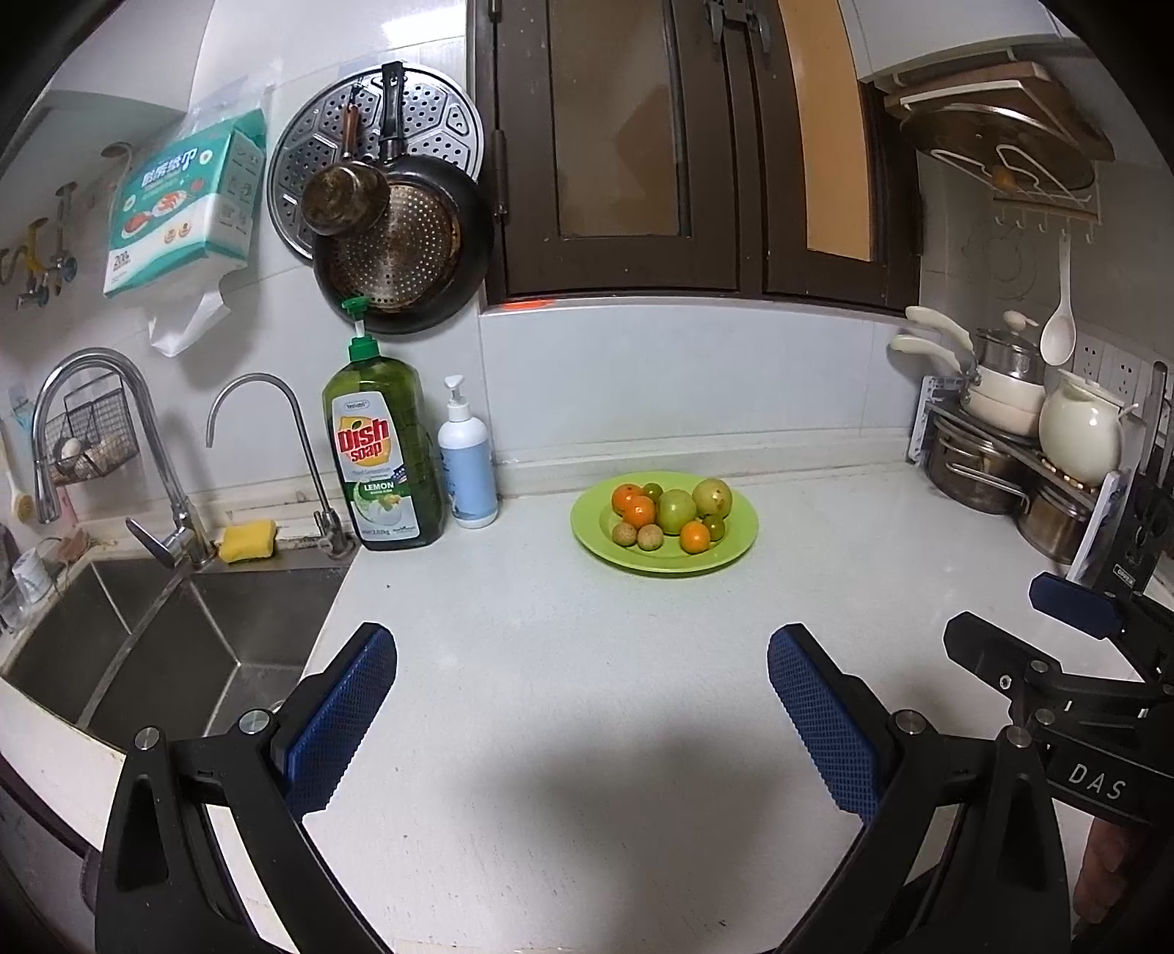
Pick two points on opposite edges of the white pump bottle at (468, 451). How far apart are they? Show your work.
Real size ≈ 5.7 cm
Endpoints: (442, 456), (491, 447)
Size in pixels = √((491 - 442)² + (456 - 447)²) = 50 px
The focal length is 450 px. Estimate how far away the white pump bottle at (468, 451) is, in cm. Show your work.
Distance from the camera = focal length · real size / size in pixels = 450 · 5.7 / 50 = 51.3 cm
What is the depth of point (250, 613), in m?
0.529
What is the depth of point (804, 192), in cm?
51.8
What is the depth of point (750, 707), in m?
0.304
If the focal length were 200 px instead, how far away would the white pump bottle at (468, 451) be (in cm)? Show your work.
Distance from the camera = focal length · real size / size in pixels = 200 · 5.7 / 50 = 22.8 cm
